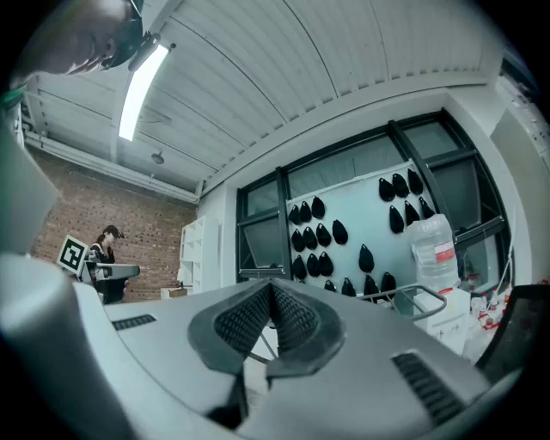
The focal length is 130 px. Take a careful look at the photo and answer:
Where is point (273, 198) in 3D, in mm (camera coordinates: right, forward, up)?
(17, 2112, 293)

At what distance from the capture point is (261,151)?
1790mm

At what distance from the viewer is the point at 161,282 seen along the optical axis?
1775 mm

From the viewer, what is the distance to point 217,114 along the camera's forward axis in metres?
1.312

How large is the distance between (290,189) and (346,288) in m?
1.489

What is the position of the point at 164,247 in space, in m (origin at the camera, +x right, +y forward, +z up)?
(-2.045, 2.012, -0.591)

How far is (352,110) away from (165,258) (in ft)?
12.049

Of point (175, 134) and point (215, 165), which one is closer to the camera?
point (175, 134)

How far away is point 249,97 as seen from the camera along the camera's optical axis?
116.7 cm

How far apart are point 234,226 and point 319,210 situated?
4.616ft

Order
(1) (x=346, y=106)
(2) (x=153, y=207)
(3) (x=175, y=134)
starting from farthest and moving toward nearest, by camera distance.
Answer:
(2) (x=153, y=207)
(3) (x=175, y=134)
(1) (x=346, y=106)

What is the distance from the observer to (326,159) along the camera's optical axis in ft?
5.539

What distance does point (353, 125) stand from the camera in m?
1.229

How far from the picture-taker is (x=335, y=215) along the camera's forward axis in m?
1.392

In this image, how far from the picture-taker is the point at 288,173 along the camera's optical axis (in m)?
2.035

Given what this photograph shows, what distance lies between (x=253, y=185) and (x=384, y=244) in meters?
2.109

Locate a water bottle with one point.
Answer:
(433, 250)

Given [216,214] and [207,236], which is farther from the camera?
[216,214]
